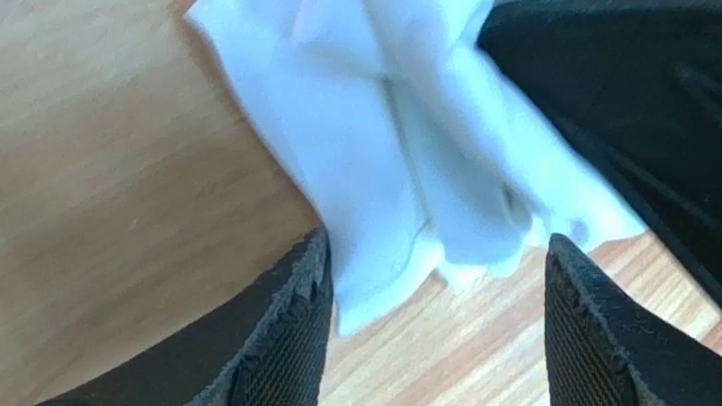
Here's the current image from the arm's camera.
* **point (260, 310) z-depth:** 10.9 cm.
* **point (235, 79)–point (325, 318) distance:** 4.0 cm.
* **point (147, 397) z-depth:** 8.3 cm.
* **point (232, 124) distance from viewpoint:** 13.8 cm.
